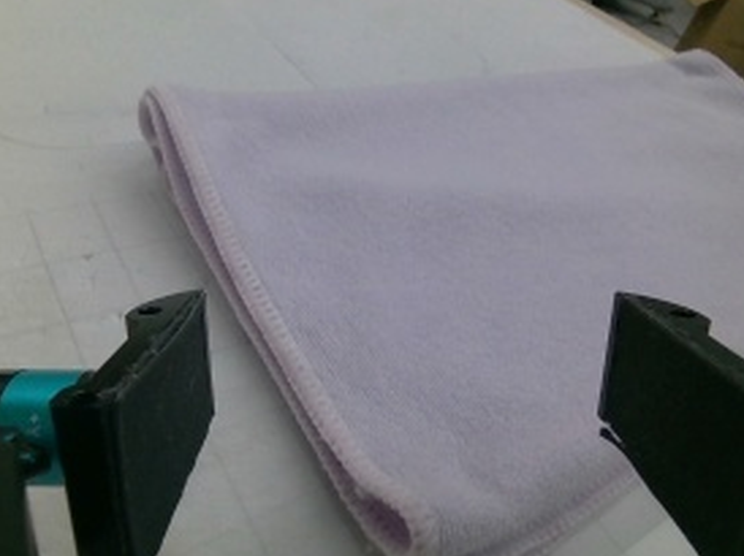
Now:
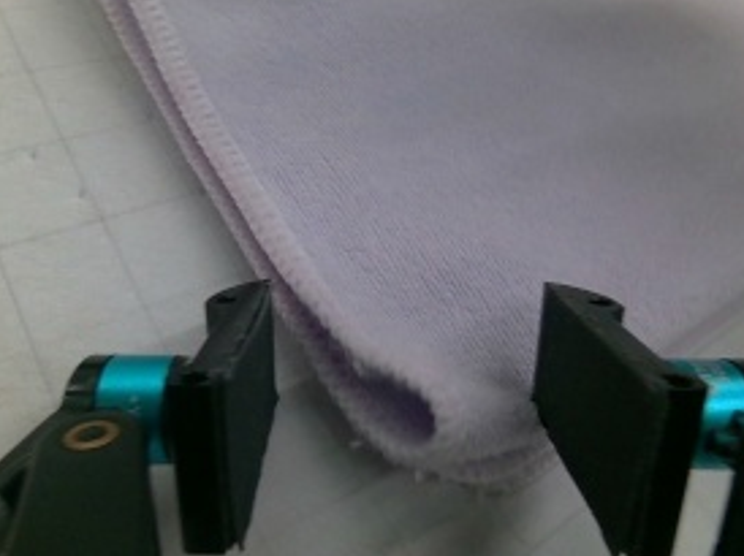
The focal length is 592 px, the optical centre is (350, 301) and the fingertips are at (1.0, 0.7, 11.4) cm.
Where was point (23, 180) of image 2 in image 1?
[112, 334]
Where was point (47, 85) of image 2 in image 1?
[129, 260]
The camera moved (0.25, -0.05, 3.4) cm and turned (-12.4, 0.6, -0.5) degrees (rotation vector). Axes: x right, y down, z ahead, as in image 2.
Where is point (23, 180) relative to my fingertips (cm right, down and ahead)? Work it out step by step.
Match in image 1: (112, 334)
Lens distortion: small
Corrected for the turn = (112, 334) rotated by (12.4, -0.6, 0.5) degrees = (102, 203)
Shift in x = 102 − 23 = 79 px
Pixels from centre = 102 − 350 = -248 px
Depth = (focal length × move right − pixels from centre × move ahead) / shift = (592 × 0.25 − (-248) × 3.4) / 79 = (148 − (-843.2)) / 79 = 991.2 / 79 = 12.5 cm
Right of the camera = (x − centre x) × depth / focal length = (23 − 350) × 12.5 / 592 = -6.9 cm
Down from the camera = (y − centre y) × depth / focal length = (180 − 301) × 12.5 / 592 = -2.6 cm
Offset = (right, down, depth) − fingertips = (-6.9, -2.6, 12.5) − (1.0, 0.7, 11.4) = (-7.9, -3.3, 1.1) cm
If I closed now, would that point be between the fingertips? no
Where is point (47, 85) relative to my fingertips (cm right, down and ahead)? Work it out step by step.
Match in image 1: (129, 260)
Lens distortion: small
Corrected for the turn = (129, 260) rotated by (12.4, -0.6, 0.5) degrees = (114, 125)
Shift in x = 114 − 47 = 67 px
Pixels from centre = 114 − 350 = -236 px
Depth = (focal length × move right − pixels from centre × move ahead) / shift = (592 × 0.25 − (-236) × 3.4) / 67 = (148 − (-802.4)) / 67 = 950.4 / 67 = 14.2 cm
Right of the camera = (x − centre x) × depth / focal length = (47 − 350) × 14.2 / 592 = -7.3 cm
Down from the camera = (y − centre y) × depth / focal length = (85 − 301) × 14.2 / 592 = -5.2 cm
Offset = (right, down, depth) − fingertips = (-7.3, -5.2, 14.2) − (1.0, 0.7, 11.4) = (-8.3, -5.9, 2.8) cm
If I closed now, would that point be between the fingertips? no
